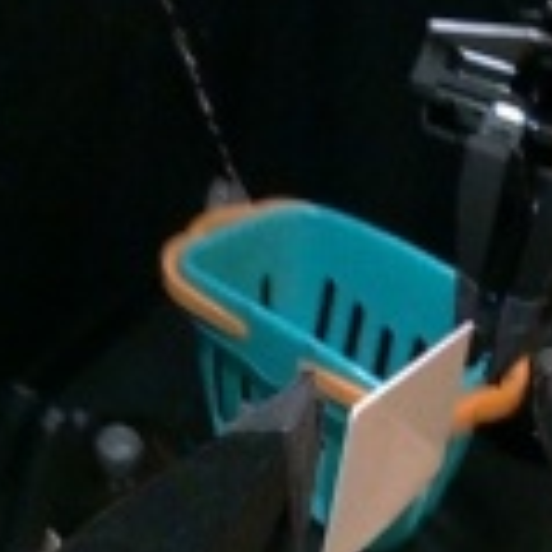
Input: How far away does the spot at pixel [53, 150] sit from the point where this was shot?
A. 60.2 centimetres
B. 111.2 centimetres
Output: A
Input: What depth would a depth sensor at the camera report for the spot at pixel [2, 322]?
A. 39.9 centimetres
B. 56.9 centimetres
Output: B
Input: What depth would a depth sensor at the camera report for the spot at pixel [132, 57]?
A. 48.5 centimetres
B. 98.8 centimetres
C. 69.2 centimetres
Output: C
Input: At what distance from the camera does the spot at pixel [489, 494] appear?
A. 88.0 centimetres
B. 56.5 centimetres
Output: B
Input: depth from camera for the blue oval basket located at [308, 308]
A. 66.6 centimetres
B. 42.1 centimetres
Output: A
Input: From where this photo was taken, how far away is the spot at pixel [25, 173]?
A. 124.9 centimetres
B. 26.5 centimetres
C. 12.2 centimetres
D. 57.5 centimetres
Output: D
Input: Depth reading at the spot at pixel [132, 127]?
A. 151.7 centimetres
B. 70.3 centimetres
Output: B
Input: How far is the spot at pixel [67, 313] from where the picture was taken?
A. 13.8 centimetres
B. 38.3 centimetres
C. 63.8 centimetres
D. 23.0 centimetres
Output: C
